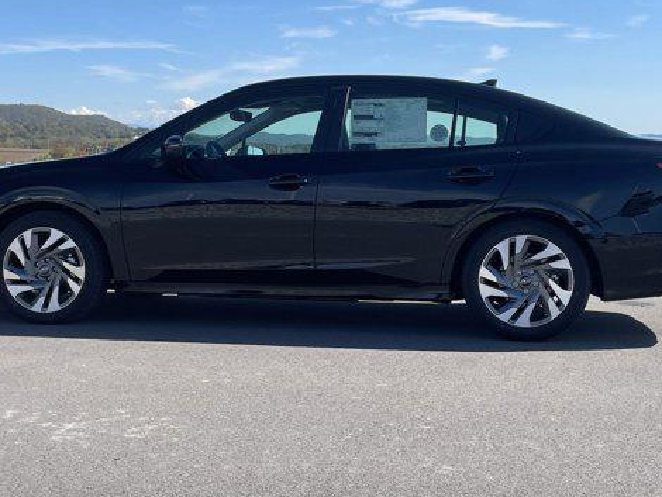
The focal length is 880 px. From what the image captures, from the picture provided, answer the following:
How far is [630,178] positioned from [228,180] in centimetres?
258

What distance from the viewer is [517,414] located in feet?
13.2

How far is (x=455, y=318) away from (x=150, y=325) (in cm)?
221

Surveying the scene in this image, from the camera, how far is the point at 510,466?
3.36 m

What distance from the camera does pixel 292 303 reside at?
23.6 feet

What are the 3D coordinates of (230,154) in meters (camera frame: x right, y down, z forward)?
(-0.68, -0.64, 5.95)

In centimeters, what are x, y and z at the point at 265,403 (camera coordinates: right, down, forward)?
(-31, 74, 418)

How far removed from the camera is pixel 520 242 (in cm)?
558

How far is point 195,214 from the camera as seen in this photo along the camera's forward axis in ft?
19.2

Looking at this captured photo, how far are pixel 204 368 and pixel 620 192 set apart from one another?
2793mm

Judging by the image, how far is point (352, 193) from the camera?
18.7 feet

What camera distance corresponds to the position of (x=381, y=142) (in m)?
5.85

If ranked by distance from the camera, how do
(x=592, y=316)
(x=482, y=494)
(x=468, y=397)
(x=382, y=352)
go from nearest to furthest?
(x=482, y=494)
(x=468, y=397)
(x=382, y=352)
(x=592, y=316)

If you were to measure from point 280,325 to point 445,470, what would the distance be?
9.73 feet

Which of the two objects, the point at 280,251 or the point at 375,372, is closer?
the point at 375,372

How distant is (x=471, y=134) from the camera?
18.9ft

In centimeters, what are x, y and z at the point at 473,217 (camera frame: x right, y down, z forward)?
(91, -20, 560)

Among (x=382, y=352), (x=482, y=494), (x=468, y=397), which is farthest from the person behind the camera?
(x=382, y=352)

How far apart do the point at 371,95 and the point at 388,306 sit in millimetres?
1925

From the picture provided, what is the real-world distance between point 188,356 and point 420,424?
1.79m

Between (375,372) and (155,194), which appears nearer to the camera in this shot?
(375,372)

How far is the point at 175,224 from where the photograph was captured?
5.86 metres

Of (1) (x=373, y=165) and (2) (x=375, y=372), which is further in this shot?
(1) (x=373, y=165)
